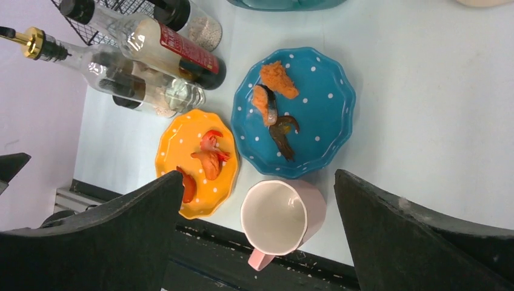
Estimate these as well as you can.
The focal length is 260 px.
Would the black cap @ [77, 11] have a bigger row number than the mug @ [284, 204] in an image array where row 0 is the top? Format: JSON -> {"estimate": "no"}
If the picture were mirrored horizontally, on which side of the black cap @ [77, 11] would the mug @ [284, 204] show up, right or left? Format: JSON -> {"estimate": "left"}
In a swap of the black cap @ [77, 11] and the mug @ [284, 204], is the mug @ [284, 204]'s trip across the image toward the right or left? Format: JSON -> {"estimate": "left"}
